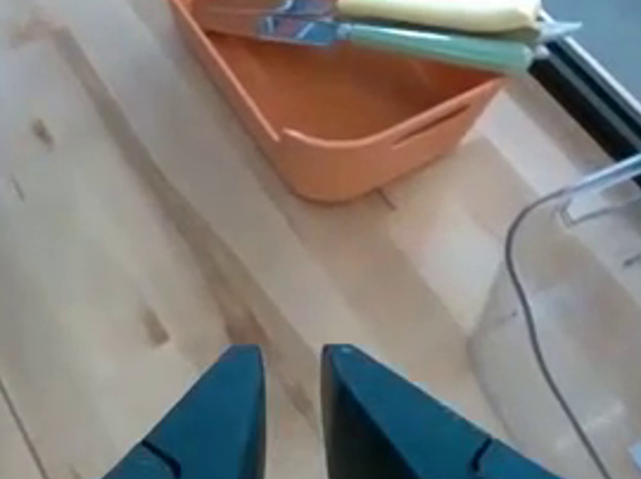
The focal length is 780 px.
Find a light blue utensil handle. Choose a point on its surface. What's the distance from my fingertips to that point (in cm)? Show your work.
Where the fingertips would meet: pixel (309, 390), depth: about 10.9 cm
Light blue utensil handle: pixel (478, 53), depth: about 38.2 cm
Ahead = object depth - fingertip depth = 38.2 - 10.9 = 27.3 cm
Right of the fingertips: about 11.0 cm
Down from the fingertips: about -11.9 cm
Total distance = sqrt(ahead^2 + right^2 + down^2) = sqrt(27.3^2 + 11.0^2 + (-11.9)^2) = 31.7 cm
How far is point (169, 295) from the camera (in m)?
0.41
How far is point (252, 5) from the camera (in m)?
0.47
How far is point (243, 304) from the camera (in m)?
0.41
